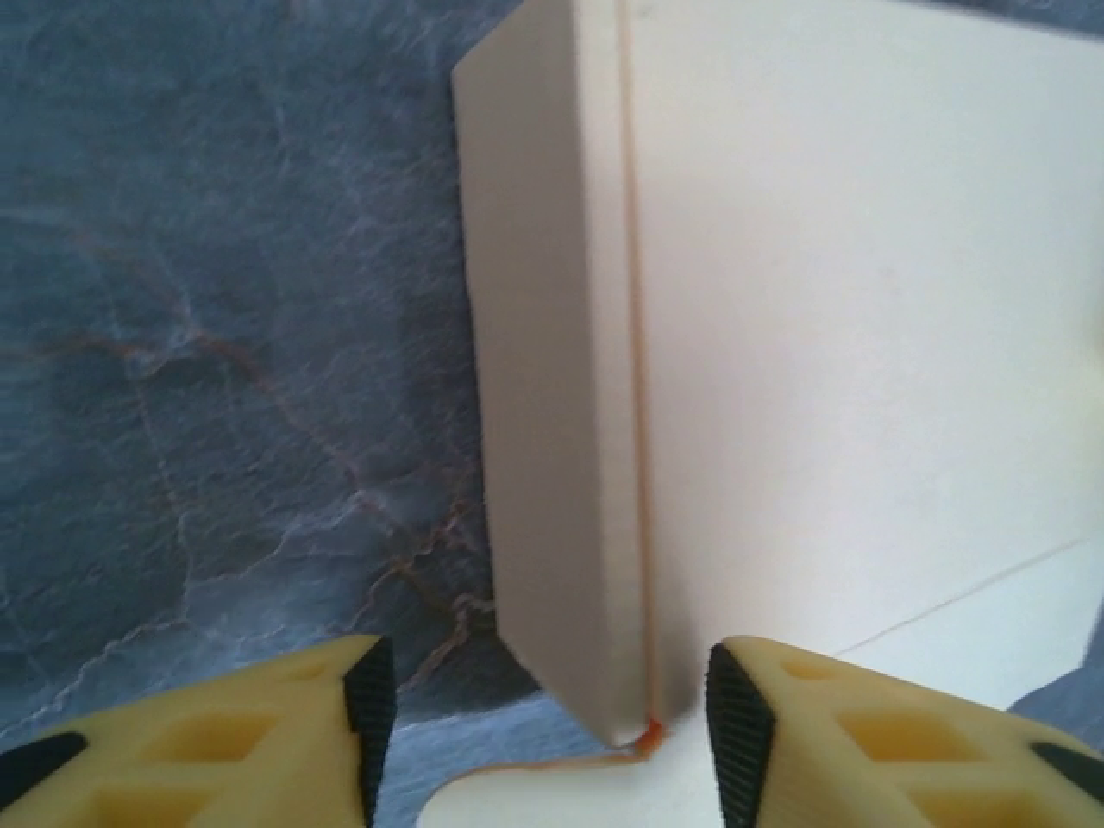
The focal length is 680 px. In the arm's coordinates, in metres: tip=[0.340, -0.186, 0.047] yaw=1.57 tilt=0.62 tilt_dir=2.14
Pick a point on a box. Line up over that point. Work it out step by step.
Box: at (828, 345)
Going straight down, the gripper lands at: (454, 586)
Gap right in the picture ~ 0.045 m
Gap up in the picture ~ 0.043 m
Picture right, in the arm's axes = (cos(yaw), sin(yaw)) = (cos(1.57), sin(1.57)) = (0.001, 1.000)
Picture up, in the arm's axes = (-sin(yaw), cos(yaw)) = (-1.000, 0.001)
Move = gap right * picture right + gap up * picture up = 0.045 * (0.001, 1.000) + 0.043 * (-1.000, 0.001) = (-0.043, 0.045) m
New position = tip + move = (0.340, -0.186) + (-0.043, 0.045) = (0.297, -0.141) m
Length of the move = sqrt((-0.043)**2 + 0.045**2) = 0.062 m
Lined up before the move (within 0.02 m)? 0.062 >= 0.02, so no
